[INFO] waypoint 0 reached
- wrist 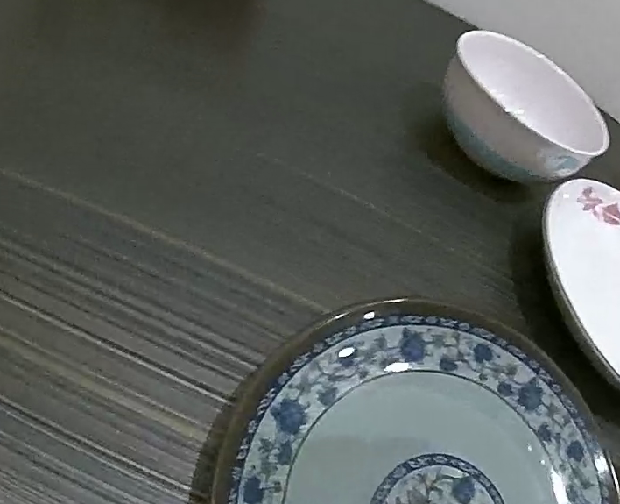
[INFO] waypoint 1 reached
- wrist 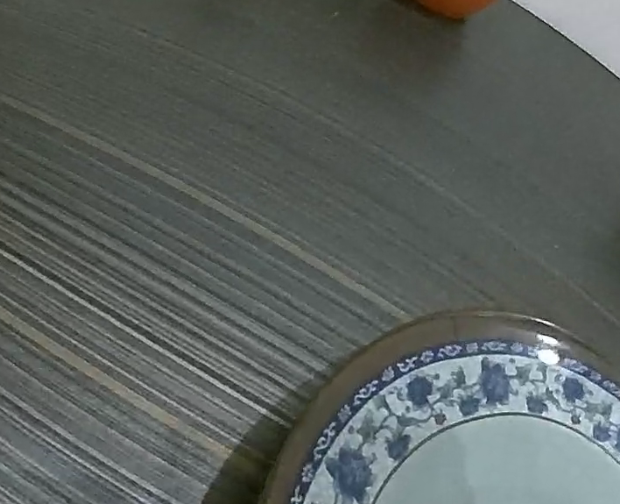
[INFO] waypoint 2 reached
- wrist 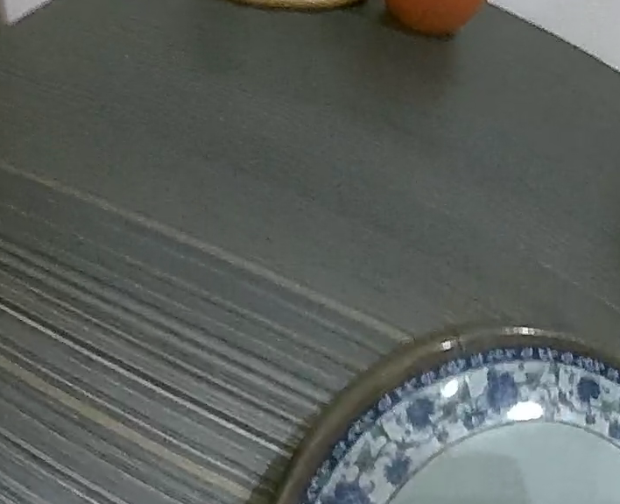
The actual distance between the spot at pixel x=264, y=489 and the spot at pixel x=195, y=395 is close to 3.6 cm.
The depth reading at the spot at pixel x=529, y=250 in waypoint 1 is 23.0 cm.
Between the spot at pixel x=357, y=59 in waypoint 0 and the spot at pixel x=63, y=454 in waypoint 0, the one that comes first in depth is the spot at pixel x=63, y=454 in waypoint 0.
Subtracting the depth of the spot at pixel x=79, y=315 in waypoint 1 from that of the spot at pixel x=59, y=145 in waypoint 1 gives 3.5 cm.
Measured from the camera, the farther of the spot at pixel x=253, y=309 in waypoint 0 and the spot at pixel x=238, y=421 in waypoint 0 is the spot at pixel x=253, y=309 in waypoint 0.
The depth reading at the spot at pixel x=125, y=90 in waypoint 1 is 21.0 cm.
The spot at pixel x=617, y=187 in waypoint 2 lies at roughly 28.4 cm from the camera.
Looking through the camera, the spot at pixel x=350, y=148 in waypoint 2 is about 24.7 cm away.
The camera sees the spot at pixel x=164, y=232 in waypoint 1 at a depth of 17.5 cm.
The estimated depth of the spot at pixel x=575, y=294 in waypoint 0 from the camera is 28.1 cm.
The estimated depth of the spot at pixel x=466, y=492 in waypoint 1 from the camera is 14.2 cm.
